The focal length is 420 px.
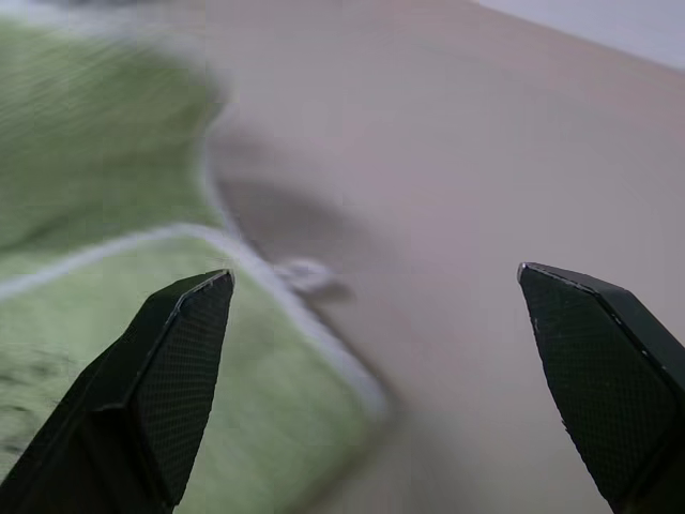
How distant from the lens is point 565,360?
8.3 centimetres

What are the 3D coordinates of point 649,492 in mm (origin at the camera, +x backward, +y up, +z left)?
(-61, -34, -46)

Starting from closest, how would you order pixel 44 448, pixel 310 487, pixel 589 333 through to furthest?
pixel 44 448 → pixel 589 333 → pixel 310 487

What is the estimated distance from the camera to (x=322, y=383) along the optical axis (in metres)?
0.160

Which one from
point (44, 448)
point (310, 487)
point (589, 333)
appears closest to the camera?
point (44, 448)

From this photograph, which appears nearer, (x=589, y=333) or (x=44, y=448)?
(x=44, y=448)

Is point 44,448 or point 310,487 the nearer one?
point 44,448

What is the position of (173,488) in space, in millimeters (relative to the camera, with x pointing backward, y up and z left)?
(-67, -37, 26)

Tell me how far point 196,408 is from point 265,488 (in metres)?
0.071

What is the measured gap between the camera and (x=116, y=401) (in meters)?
0.058

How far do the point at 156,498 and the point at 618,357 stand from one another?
0.077 m

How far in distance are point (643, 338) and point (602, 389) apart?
12 mm

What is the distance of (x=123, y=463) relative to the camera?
6.1cm

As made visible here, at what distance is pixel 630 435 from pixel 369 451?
0.102 m

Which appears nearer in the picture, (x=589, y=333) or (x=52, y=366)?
(x=589, y=333)

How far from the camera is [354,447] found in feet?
0.482

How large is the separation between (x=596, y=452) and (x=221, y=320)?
78mm

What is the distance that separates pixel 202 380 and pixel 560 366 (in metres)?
0.071

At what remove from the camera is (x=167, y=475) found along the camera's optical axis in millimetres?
66

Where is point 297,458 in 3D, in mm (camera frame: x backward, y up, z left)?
(-139, -67, 13)

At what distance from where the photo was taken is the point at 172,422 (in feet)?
0.227

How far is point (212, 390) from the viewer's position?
88 millimetres

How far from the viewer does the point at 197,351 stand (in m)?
0.080
